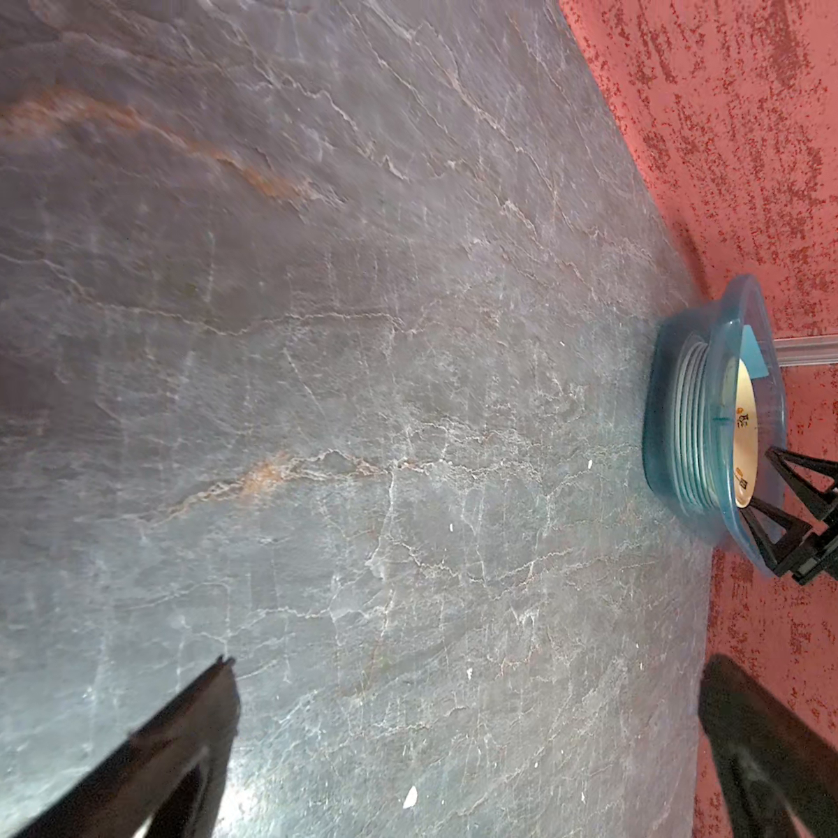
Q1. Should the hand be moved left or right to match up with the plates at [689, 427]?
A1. Right.

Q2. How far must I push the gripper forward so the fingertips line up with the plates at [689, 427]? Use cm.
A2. 32.5 centimetres or so.

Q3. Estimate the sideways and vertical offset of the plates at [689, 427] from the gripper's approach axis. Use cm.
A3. Move the gripper 21.0 centimetres right and 11.9 centimetres down.

